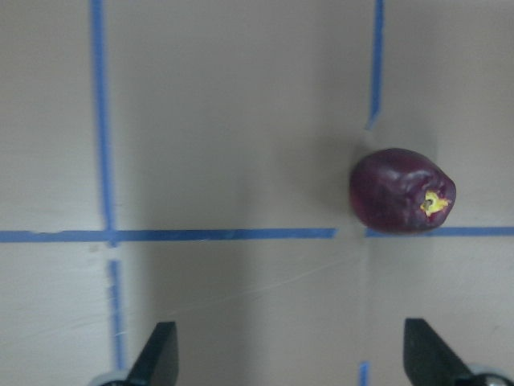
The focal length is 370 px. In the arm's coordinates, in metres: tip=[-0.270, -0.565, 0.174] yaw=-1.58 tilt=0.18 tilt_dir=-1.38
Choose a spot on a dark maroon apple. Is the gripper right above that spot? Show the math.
Dark maroon apple: at (400, 192)
Going straight down, the gripper lands at: (239, 241)
Gap right in the image ≈ 0.118 m
Gap up in the image ≈ 0.046 m
Image right, in the arm's axes = (cos(yaw), sin(yaw)) = (cos(-1.58), sin(-1.58)) = (-0.009, -1.000)
Image up, in the arm's axes = (-sin(yaw), cos(yaw)) = (1.000, -0.009)
Move = gap right · image right + gap up · image up = 0.118 · (-0.009, -1.000) + 0.046 · (1.000, -0.009) = (0.045, -0.118) m
New position = tip + move = (-0.270, -0.565) + (0.045, -0.118) = (-0.225, -0.683) m
Length of the move = √(0.045² + (-0.118)²) = 0.126 m
Lined up (within 0.02 m)? 0.126 ≥ 0.02, so no
